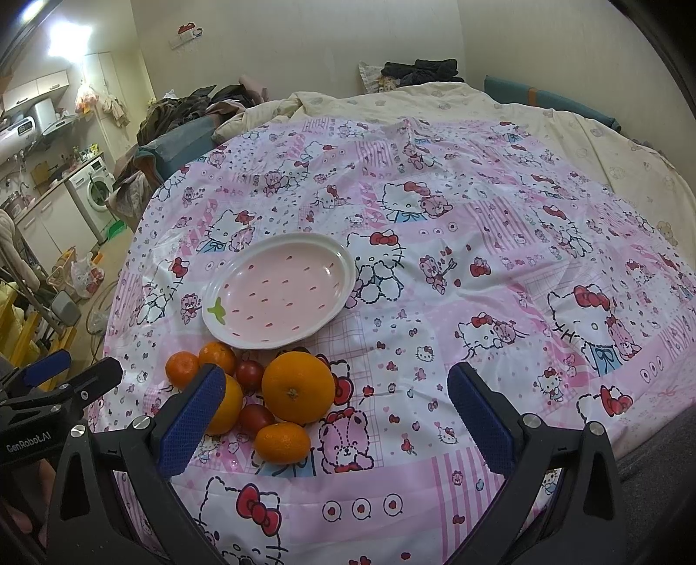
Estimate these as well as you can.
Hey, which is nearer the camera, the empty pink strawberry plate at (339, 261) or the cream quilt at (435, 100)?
The empty pink strawberry plate
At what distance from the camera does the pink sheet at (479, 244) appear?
32 centimeters
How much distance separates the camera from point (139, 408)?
22 centimeters
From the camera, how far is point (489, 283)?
29 centimeters
